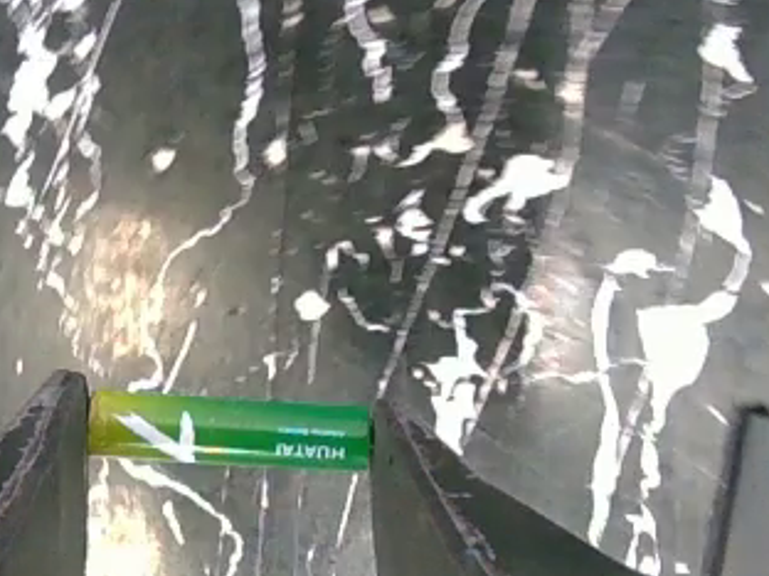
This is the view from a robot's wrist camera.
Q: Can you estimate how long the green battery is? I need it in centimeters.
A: roughly 4.2 centimetres
